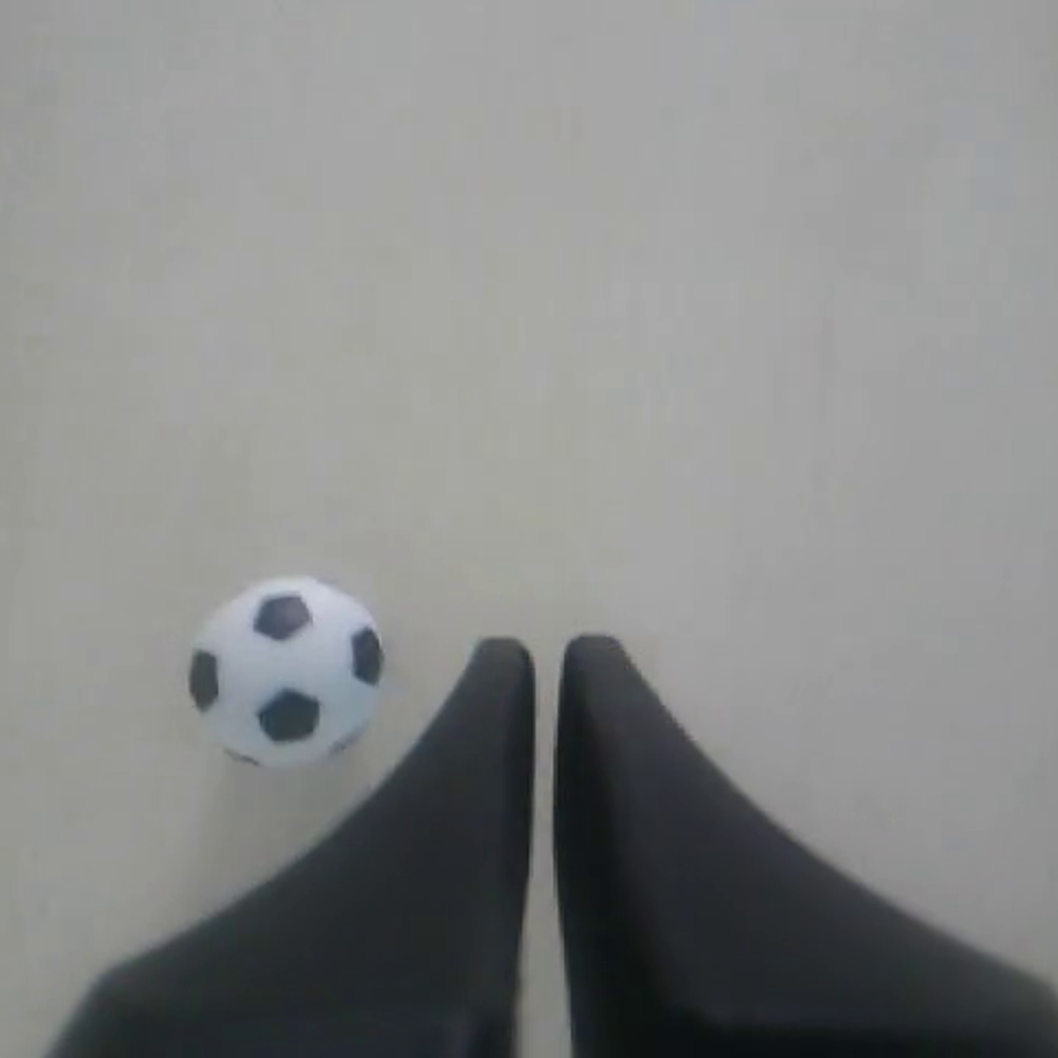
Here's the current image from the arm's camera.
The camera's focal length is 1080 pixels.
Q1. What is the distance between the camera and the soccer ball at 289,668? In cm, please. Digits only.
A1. 18.6

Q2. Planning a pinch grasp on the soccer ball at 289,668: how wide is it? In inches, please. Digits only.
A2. 1.3

